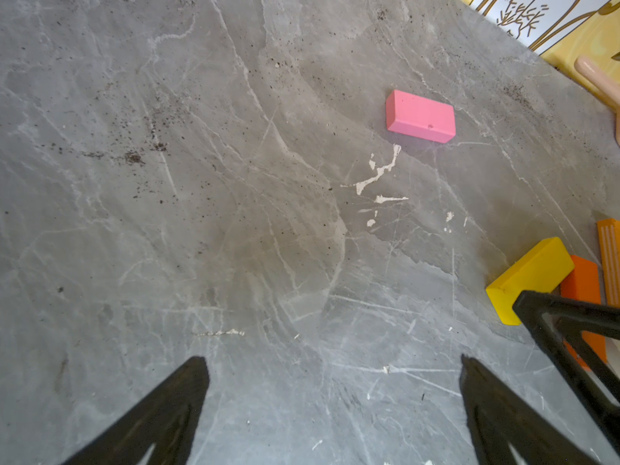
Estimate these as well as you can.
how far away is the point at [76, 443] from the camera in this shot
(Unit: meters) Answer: 0.133m
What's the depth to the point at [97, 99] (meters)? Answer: 0.168m
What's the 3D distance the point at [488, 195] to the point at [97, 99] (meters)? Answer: 0.303m
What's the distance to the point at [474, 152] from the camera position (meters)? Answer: 0.235m
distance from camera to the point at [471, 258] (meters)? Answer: 0.207m
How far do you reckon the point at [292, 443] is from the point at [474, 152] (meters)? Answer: 0.261m
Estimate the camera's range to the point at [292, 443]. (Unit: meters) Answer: 0.152m
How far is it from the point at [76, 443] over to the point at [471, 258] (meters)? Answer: 0.264m
